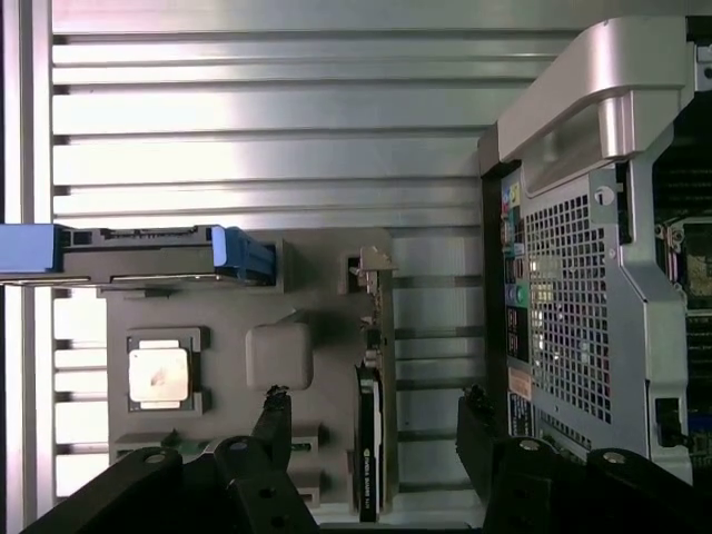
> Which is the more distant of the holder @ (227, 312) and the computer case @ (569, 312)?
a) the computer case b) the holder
b
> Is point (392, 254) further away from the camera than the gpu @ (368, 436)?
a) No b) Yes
b
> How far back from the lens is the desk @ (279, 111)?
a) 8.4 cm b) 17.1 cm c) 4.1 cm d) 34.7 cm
d
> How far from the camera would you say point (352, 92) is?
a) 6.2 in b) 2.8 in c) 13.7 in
c
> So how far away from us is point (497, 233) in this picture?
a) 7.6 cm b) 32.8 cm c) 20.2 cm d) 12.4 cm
b
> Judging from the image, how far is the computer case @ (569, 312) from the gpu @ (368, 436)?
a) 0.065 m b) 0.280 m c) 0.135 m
c
